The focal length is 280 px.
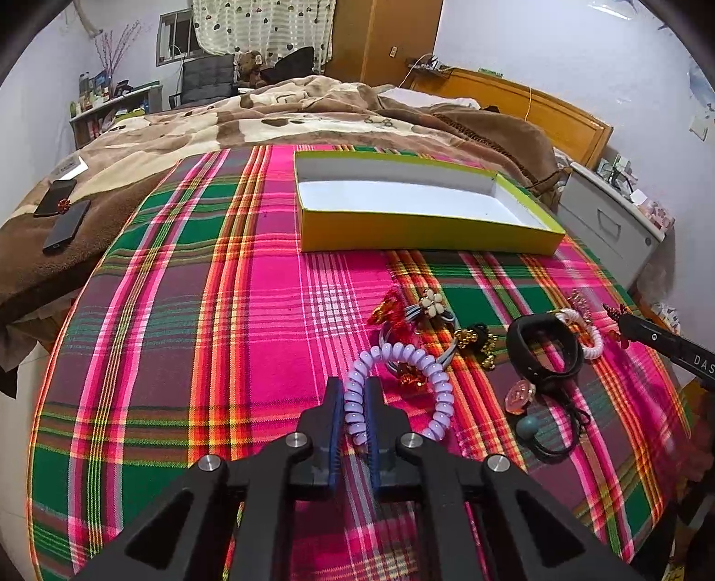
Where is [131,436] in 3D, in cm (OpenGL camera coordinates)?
(-10.8, -6.7, -8.8)

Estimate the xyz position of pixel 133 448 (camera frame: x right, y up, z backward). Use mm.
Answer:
(-105, -71, -85)

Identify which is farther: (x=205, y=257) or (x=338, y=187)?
(x=338, y=187)

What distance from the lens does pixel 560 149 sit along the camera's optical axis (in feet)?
3.097

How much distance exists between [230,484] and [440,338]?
13.5 cm

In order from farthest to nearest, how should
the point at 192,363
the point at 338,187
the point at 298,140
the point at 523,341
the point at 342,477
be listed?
the point at 298,140
the point at 338,187
the point at 523,341
the point at 192,363
the point at 342,477

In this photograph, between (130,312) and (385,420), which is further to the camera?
(130,312)

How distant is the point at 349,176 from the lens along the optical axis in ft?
1.017

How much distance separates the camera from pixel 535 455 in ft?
0.360

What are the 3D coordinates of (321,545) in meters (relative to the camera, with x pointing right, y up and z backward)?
(-0.014, -0.098, -0.076)

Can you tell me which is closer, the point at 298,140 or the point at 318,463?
the point at 318,463

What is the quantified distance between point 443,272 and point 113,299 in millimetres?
246

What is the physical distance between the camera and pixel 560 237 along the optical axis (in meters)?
0.246

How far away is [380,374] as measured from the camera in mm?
139

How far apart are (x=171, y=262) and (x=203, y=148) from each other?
52.8 centimetres

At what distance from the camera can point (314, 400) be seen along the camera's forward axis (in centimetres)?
12.4

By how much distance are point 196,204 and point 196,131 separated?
1.971ft

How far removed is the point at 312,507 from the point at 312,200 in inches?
9.80

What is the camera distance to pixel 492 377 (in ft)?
0.477

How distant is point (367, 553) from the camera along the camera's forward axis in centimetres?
7.4

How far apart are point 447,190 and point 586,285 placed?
20.6 centimetres

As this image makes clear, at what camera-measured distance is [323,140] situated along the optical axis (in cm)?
61.6

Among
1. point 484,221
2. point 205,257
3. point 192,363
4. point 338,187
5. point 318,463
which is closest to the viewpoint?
point 318,463
